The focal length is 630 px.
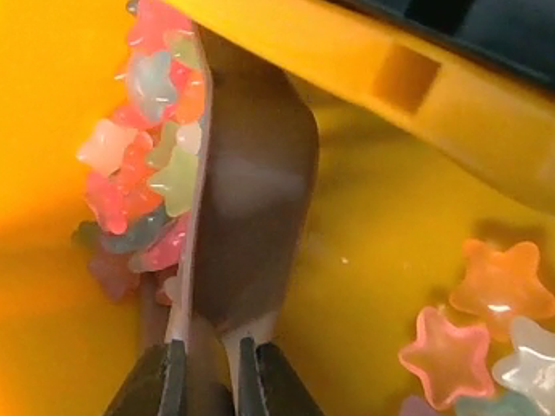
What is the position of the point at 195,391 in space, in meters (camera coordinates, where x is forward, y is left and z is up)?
(0.087, 0.011, -0.025)

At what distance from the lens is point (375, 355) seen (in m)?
0.162

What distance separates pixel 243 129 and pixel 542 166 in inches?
2.12

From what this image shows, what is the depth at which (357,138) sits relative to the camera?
161 mm

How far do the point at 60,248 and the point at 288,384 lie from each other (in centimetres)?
13.4

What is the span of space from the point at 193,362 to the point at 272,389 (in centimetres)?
1.8

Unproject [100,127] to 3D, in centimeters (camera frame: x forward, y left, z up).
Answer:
(18.2, 5.3, 2.4)

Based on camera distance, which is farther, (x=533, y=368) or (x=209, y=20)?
(x=533, y=368)

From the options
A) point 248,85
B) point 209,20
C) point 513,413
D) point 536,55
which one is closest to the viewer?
point 536,55

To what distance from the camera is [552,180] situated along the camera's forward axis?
6.7 centimetres

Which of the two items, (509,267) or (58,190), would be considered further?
(58,190)

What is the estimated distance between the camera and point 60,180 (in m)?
0.185

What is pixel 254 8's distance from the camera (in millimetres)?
85

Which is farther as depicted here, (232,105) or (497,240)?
(497,240)

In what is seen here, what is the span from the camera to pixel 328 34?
3.06 inches

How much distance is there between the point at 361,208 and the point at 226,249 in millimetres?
63

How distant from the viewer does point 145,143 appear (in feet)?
0.585

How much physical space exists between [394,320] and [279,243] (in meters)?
0.058

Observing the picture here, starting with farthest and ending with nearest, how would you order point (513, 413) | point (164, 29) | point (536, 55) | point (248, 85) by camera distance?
point (164, 29) > point (513, 413) > point (248, 85) > point (536, 55)

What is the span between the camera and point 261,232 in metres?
0.110

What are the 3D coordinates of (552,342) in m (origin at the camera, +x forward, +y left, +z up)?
(0.133, -0.054, -0.026)

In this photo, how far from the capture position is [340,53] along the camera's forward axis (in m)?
0.077
